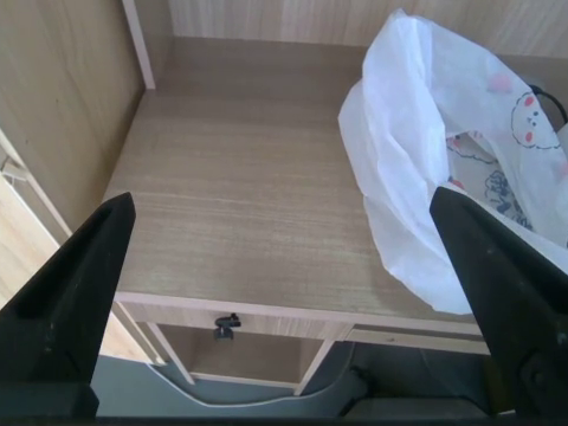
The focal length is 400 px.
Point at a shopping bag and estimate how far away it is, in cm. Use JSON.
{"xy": [423, 178], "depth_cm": 38.3}
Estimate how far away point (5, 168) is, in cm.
37.0
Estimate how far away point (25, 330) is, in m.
0.078
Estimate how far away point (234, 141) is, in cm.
53.3
